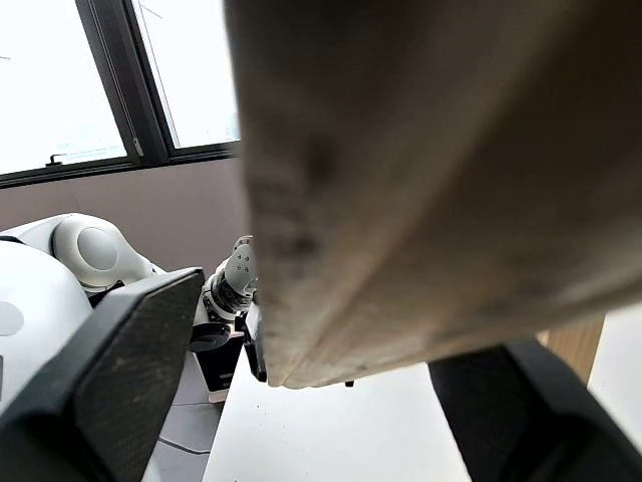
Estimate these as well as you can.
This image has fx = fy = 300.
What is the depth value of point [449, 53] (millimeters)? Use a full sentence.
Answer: The distance from the camera to point [449, 53] is 60 mm.
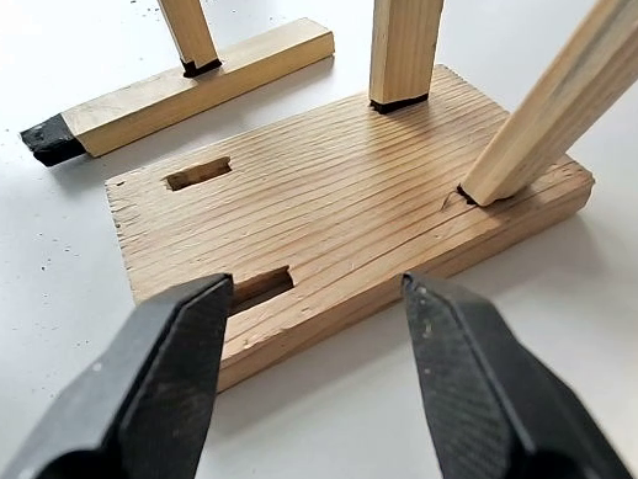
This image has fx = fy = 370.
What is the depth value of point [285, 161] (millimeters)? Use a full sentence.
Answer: The distance from the camera to point [285, 161] is 210 mm.
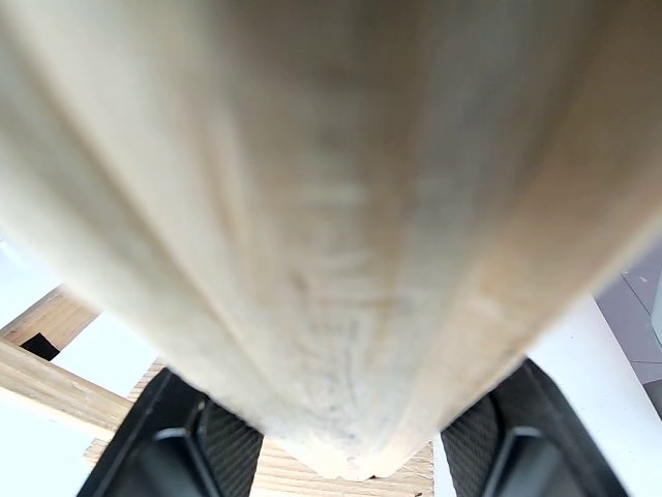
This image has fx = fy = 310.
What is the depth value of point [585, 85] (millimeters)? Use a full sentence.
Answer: The distance from the camera to point [585, 85] is 32 mm.
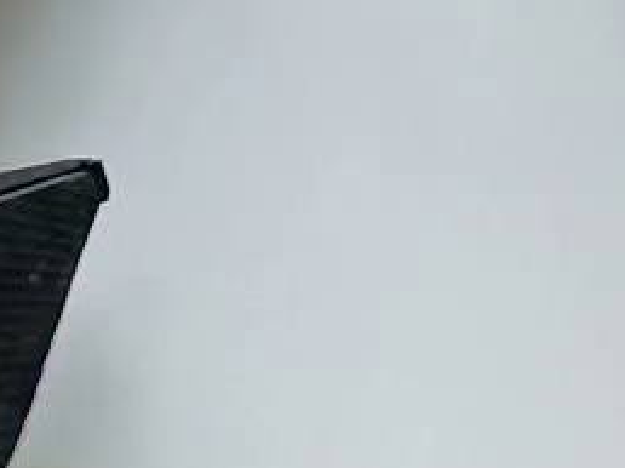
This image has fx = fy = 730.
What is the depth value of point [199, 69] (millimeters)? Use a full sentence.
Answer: The distance from the camera to point [199, 69] is 129 mm.
